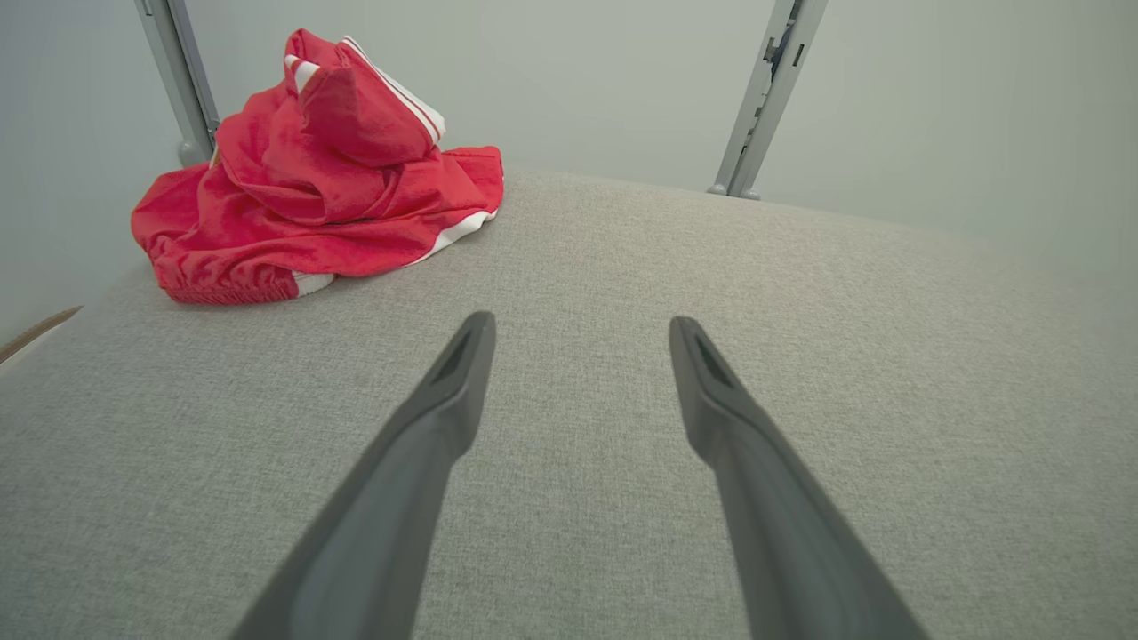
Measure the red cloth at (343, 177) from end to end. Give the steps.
Physical size: about 18.1 cm
Edges: (226, 303), (417, 99)
Size in pixels = sqrt((417 - 226)^2 + (303 - 99)^2) = 279 px
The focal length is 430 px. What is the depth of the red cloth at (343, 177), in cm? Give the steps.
Depth = focal length * physical size / size in pixels = 430 * 18.1 / 279 = 27.9 cm
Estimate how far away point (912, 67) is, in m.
0.715
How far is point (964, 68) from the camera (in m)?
0.704
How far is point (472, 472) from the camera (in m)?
0.206
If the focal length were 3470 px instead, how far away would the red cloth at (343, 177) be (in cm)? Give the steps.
Depth = focal length * physical size / size in pixels = 3470 * 18.1 / 279 = 225.1 cm
